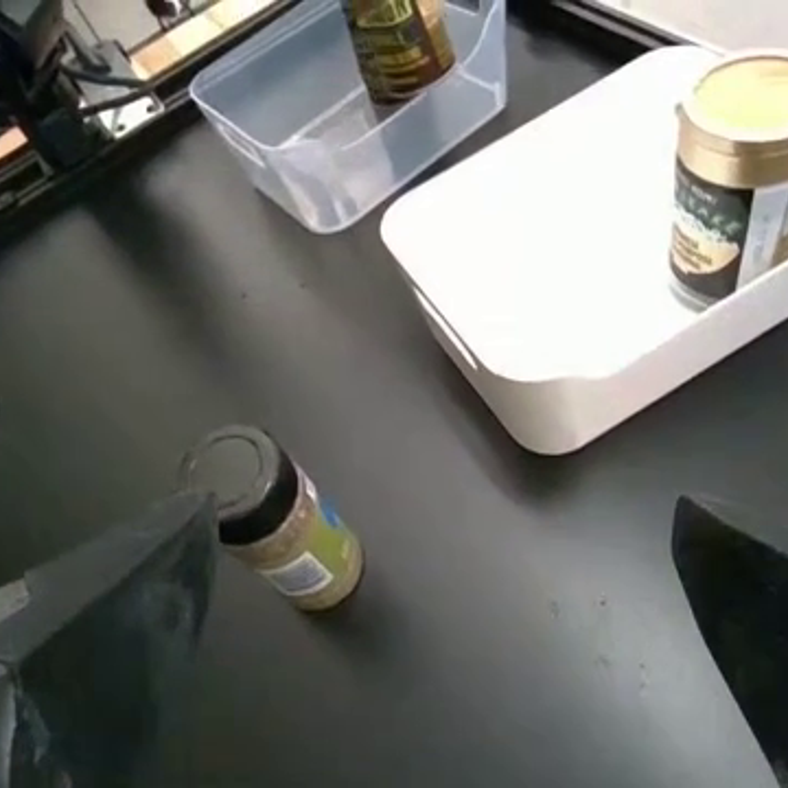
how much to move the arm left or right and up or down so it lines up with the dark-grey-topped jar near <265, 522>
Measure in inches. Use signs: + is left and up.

(2.2, -3.3)

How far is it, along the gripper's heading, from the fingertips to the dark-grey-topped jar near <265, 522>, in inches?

5.5

